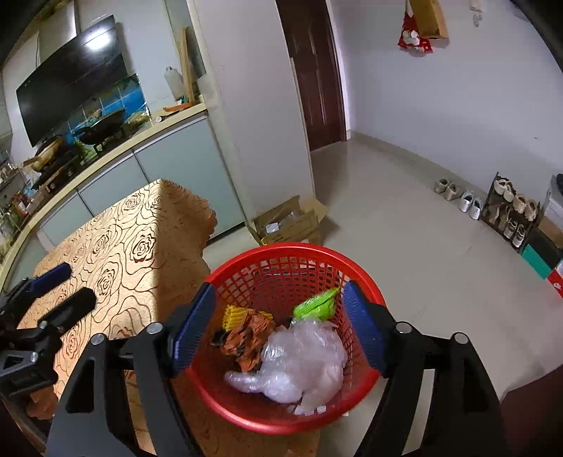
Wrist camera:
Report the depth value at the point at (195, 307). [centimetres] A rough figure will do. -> 9 cm
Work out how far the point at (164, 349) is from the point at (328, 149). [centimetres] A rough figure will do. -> 209 cm
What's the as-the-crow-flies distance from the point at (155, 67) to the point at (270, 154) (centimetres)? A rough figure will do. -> 107 cm
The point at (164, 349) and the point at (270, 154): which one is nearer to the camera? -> the point at (164, 349)
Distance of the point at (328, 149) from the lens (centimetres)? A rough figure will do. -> 192 cm
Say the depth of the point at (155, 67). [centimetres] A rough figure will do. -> 91 cm
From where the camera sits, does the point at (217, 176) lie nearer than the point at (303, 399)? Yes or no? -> no
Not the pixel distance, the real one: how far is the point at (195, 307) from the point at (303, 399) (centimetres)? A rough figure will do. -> 16 cm
